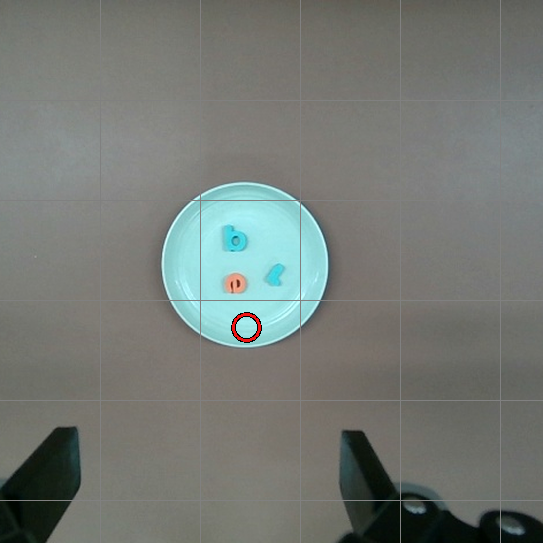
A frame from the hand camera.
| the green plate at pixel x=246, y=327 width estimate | 20 cm |
